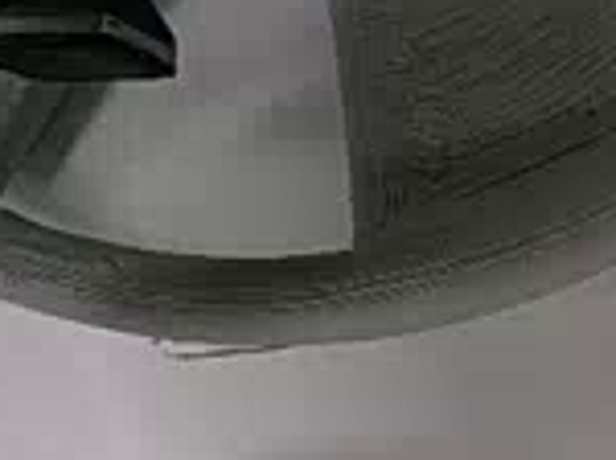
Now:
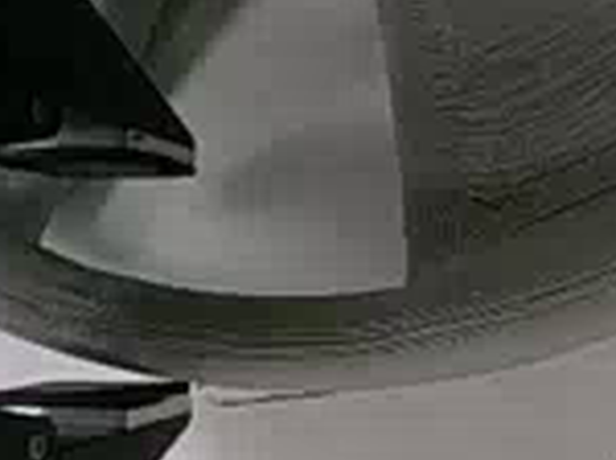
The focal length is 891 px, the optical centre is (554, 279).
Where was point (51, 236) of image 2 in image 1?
[13, 196]
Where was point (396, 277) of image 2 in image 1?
[342, 240]
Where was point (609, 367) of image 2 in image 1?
[536, 325]
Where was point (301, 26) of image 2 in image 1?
[253, 2]
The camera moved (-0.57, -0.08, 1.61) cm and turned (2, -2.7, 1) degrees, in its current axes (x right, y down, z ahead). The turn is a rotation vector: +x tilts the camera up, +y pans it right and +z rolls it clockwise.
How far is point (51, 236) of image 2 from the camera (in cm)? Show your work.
Same point in image 1: (13, 196)
Lens distortion: too large to triangulate
Depth by eye ≈ 18.4 cm
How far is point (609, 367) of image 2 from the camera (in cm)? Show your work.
Same point in image 1: (536, 325)
Lens distortion: small
Corrected for the turn = (536, 325) rotated by (-2, 2.7, -1) degrees = (579, 356)
Parallax in x = 579 − 609 = -30 px
Pixels from centre = 579 − 554 = 25 px
Depth = (focal length × move right − pixels from centre × move ahead) / parallax = (891 × (-0.57) − 25 × 1.61) / (-30) = (-507.87 − 40.25) / (-30) = -548.12 / (-30) = 18.3 cm
